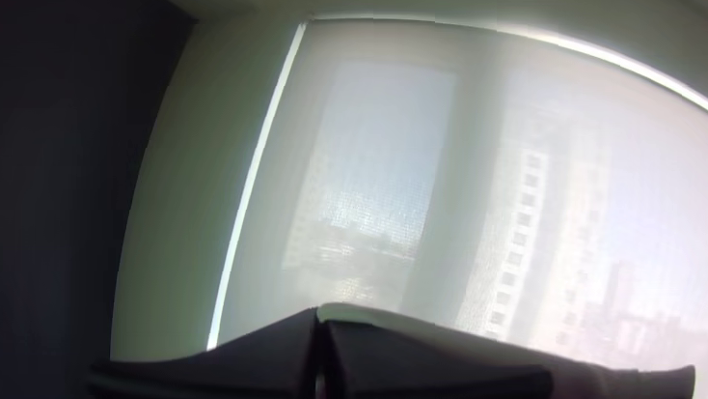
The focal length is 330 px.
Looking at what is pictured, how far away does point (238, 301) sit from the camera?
852mm

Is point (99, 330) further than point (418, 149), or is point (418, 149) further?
point (99, 330)

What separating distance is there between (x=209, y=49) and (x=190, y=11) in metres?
0.19

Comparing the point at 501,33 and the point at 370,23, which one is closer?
the point at 501,33

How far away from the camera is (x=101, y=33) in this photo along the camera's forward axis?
2.520ft

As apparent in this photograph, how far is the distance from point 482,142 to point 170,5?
118.4cm

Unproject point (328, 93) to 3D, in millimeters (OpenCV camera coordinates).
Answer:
(-65, -291, 877)

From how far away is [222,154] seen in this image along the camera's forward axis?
3.155 ft

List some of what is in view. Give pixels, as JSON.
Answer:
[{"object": "shirt", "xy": [478, 349]}]

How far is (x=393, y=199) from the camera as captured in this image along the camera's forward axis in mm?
770

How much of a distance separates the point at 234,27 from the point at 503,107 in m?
0.95

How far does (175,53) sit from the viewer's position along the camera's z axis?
3.487ft

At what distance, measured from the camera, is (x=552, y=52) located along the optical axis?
2.263 feet

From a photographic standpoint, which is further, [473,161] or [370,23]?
[370,23]

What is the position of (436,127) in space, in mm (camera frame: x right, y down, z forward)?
(198, -173, 766)

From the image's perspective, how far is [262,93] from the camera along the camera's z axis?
95.1 centimetres

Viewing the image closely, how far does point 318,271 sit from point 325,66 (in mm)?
567

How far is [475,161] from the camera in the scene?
723mm
